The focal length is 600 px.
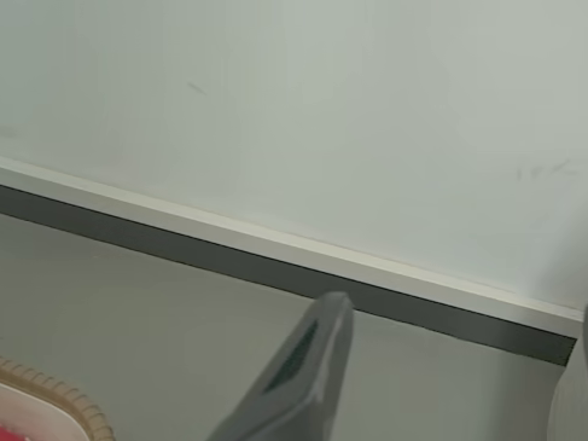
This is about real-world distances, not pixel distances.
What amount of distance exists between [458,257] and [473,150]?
0.112 metres

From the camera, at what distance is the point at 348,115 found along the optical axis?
498 millimetres

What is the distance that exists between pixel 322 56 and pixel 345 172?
9.9 centimetres

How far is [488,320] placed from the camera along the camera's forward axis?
55.5cm

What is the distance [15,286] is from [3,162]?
124 mm

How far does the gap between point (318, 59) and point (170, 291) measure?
0.277 metres

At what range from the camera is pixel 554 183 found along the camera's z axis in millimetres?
454

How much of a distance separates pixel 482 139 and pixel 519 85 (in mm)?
54

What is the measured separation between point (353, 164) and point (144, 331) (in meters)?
0.242

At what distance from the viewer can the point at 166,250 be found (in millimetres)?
658

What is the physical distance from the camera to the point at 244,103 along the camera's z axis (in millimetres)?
531

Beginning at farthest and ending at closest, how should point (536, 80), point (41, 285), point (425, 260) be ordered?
point (41, 285) → point (425, 260) → point (536, 80)

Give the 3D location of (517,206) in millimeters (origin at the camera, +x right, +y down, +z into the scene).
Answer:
(184, -15, 479)

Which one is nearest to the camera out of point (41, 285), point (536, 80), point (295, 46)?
point (536, 80)

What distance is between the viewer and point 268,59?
500mm

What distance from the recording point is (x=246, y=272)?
0.635 metres

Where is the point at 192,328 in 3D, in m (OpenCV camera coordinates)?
(-0.091, 0.100, 0.591)

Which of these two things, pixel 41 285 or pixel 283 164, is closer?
pixel 283 164

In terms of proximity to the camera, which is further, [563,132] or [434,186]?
[434,186]

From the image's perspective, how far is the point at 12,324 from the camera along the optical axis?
59.3cm

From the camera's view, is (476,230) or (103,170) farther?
(103,170)

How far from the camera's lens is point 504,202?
48.2 cm

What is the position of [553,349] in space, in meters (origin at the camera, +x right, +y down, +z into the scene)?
(0.251, 0.127, 0.544)
